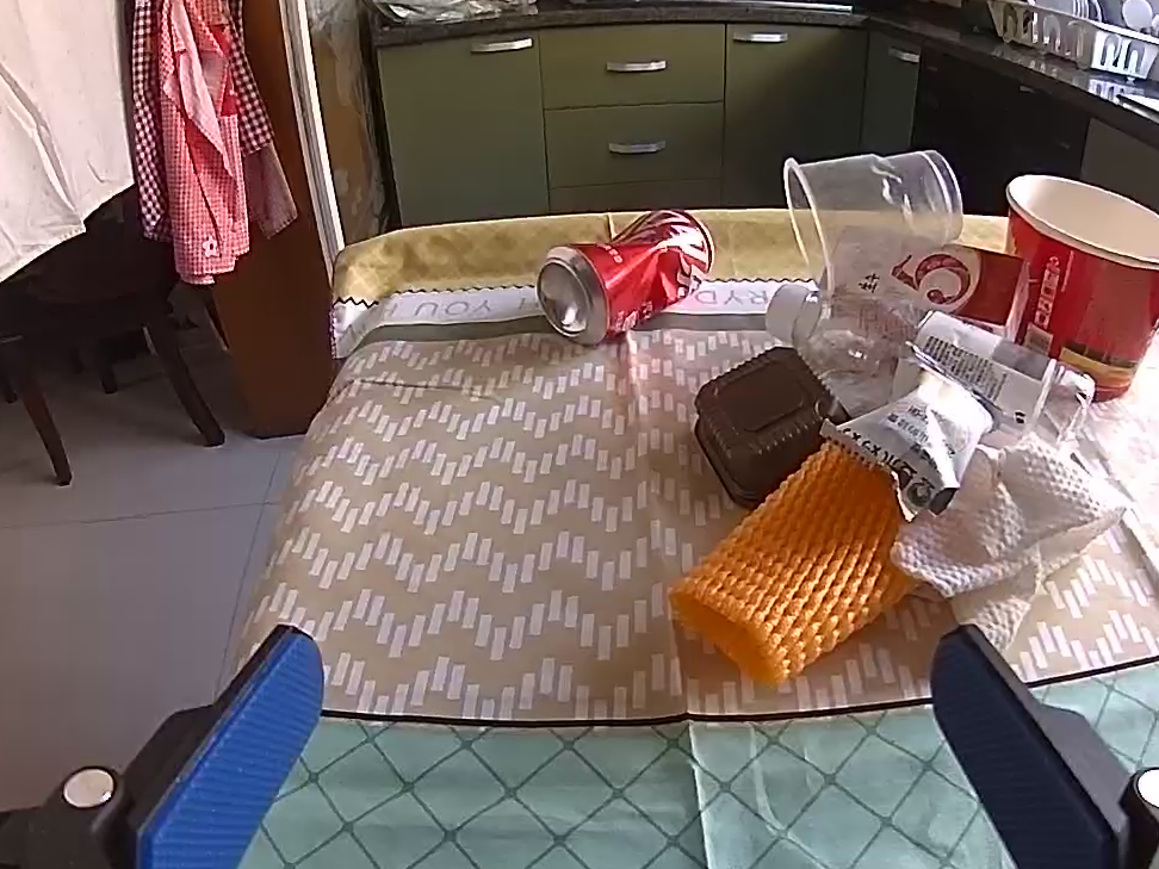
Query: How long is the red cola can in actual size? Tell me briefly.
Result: The actual length of the red cola can is close to 11.4 cm.
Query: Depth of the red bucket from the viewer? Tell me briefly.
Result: The camera sees the red bucket at a depth of 32.7 cm.
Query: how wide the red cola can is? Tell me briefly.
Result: The span of the red cola can from edge to edge is 5.2 cm.
